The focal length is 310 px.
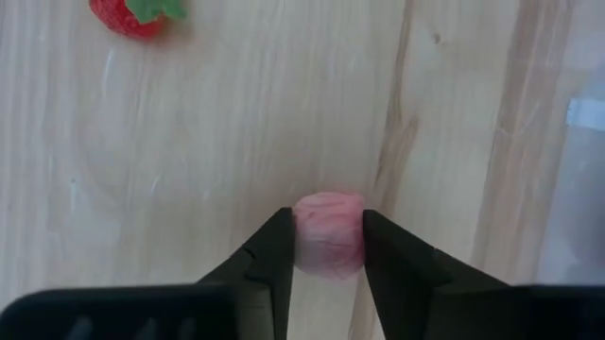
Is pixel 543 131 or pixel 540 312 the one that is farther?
pixel 543 131

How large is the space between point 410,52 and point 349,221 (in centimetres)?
7.3

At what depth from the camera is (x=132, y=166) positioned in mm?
114

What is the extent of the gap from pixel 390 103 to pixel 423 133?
0.060 ft

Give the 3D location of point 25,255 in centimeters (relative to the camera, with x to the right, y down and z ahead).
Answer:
(-10.3, 3.1, 11.2)

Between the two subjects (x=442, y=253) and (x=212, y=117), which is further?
(x=212, y=117)

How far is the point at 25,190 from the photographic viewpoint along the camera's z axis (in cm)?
11.0

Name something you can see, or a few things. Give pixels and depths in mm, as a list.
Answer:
- pink berry (327,232): 102 mm

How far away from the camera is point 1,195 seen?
0.360 feet

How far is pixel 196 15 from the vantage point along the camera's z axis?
0.11 metres

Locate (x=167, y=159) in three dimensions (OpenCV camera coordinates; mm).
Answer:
(-52, -5, 115)

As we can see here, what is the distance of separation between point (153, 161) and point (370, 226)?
3.24 inches

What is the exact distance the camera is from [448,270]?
0.06 m

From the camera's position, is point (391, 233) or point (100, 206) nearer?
point (391, 233)

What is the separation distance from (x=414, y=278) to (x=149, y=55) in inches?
4.51

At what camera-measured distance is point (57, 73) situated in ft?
0.36

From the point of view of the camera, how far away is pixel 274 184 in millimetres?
120

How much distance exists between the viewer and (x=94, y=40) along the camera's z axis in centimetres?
11.0
